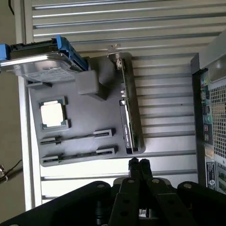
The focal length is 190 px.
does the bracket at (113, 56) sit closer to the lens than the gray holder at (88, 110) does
yes
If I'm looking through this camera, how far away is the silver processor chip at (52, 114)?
373 millimetres
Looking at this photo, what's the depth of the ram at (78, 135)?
379 millimetres
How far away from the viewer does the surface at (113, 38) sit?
384 millimetres
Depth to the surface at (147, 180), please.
117 millimetres
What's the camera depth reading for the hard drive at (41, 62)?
247 millimetres
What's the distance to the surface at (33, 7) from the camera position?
407 millimetres
